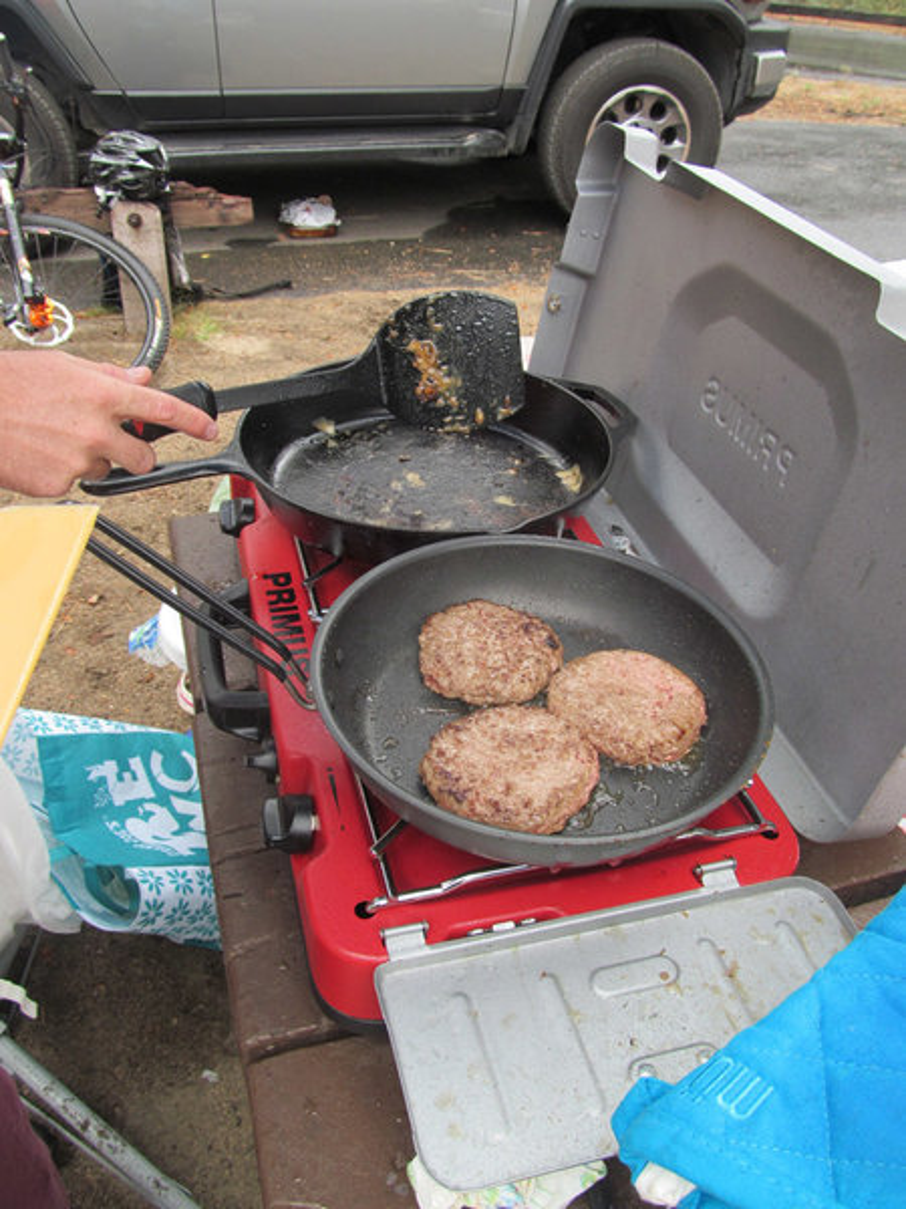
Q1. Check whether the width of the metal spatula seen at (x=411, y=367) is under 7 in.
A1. yes

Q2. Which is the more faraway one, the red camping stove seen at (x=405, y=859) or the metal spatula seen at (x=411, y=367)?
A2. Farther: the metal spatula

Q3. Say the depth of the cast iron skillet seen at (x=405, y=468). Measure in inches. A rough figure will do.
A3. The depth is 33 in.

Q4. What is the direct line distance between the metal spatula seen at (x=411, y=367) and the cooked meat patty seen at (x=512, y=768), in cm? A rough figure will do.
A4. Around 34 cm.

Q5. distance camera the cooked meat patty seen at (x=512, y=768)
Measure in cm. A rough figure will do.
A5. Close to 61 cm.

